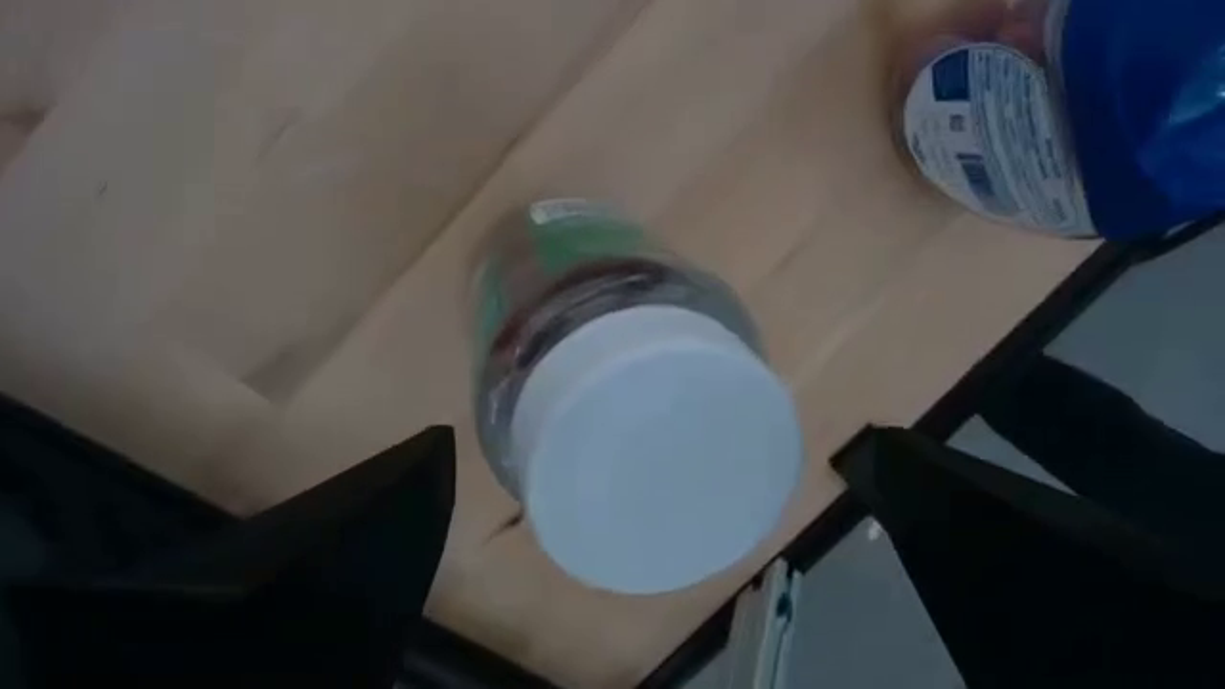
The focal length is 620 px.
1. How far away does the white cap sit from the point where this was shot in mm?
Approximately 108 mm
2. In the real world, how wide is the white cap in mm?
Approximately 50 mm
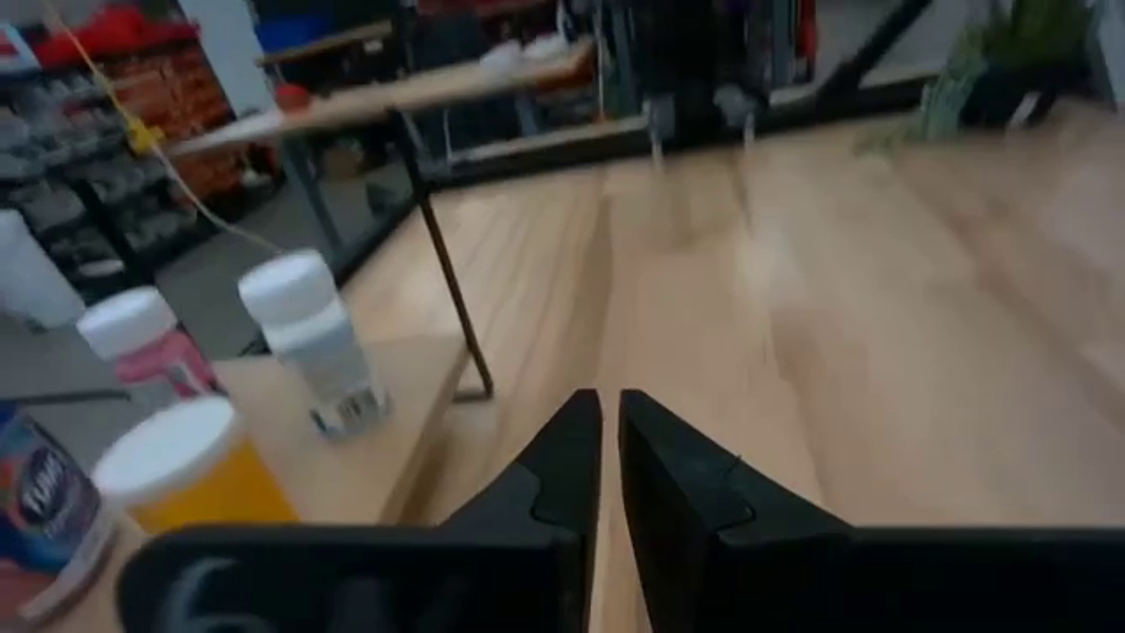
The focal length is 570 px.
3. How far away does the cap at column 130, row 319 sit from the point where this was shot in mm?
Approximately 279 mm
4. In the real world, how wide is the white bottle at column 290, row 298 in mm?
Approximately 34 mm
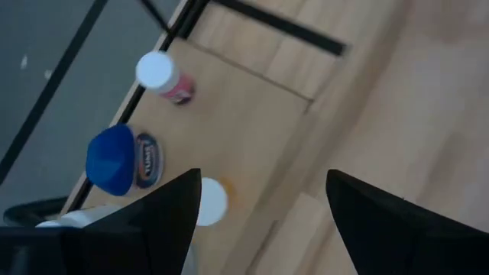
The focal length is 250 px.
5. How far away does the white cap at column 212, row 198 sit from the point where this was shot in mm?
Approximately 234 mm
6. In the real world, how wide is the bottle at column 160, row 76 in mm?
Approximately 34 mm
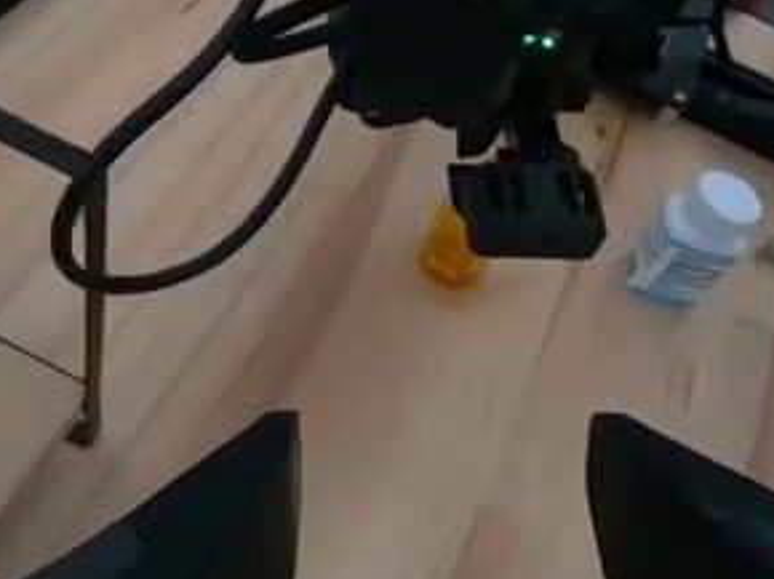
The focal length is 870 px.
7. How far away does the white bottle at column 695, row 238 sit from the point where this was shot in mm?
Approximately 491 mm
